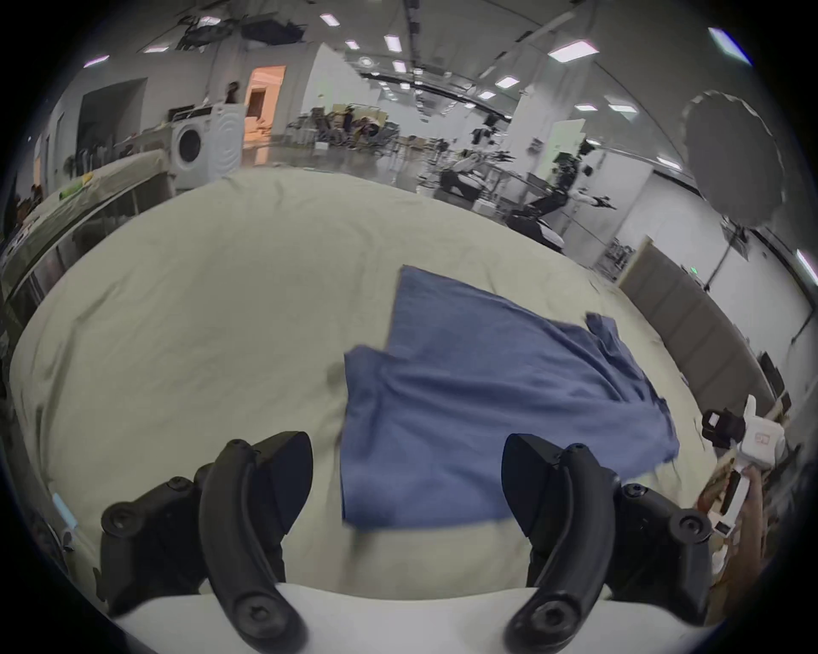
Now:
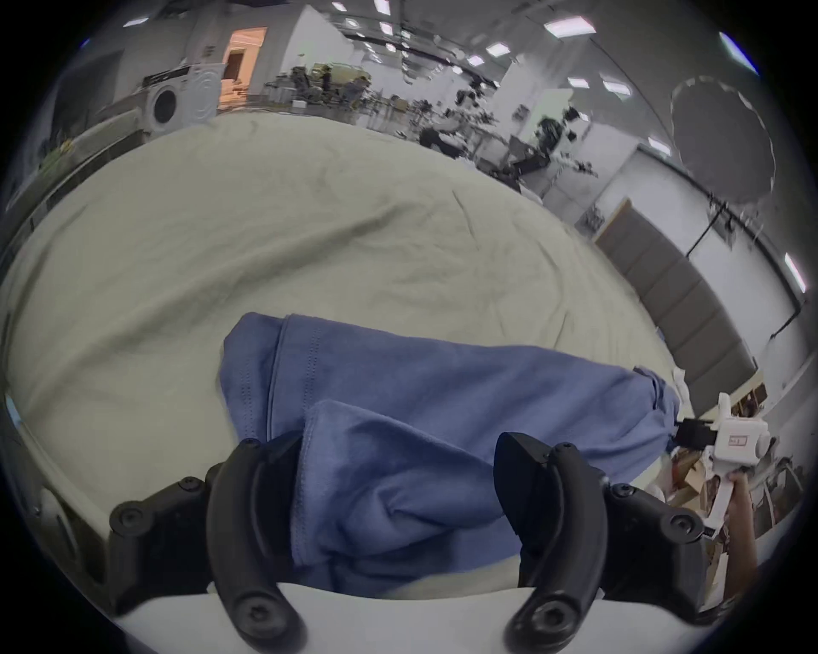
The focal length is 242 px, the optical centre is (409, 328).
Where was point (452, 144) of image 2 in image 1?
[471, 185]
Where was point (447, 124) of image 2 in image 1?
[465, 165]
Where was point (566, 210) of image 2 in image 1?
[587, 246]
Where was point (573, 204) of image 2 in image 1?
[593, 239]
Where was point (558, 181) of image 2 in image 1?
[577, 216]
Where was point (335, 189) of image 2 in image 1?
[376, 304]
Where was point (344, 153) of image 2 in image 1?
[376, 237]
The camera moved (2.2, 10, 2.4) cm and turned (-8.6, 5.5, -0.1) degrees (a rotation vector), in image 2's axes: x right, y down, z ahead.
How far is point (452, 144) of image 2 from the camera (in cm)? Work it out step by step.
In image 1: (471, 185)
Lens distortion: too large to triangulate
Estimated depth ≈ 305.5 cm
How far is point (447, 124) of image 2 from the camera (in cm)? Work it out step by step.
In image 1: (465, 165)
Lens distortion: too large to triangulate
Estimated depth ≈ 293.9 cm
